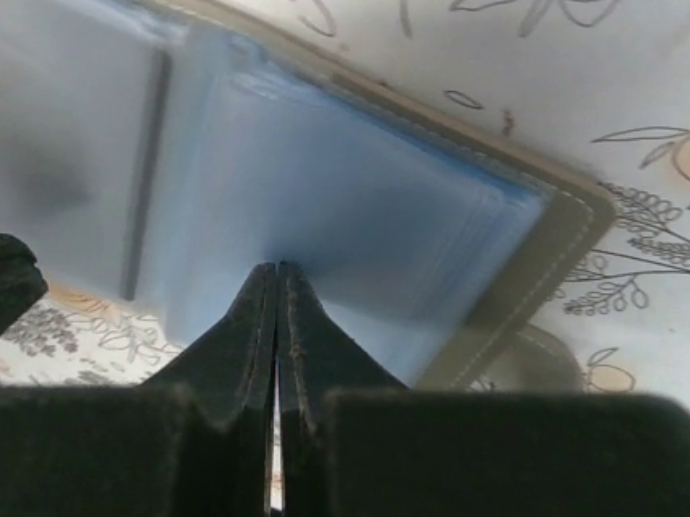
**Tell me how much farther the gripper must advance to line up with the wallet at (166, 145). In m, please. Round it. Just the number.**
0.03

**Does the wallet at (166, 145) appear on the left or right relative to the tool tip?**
left

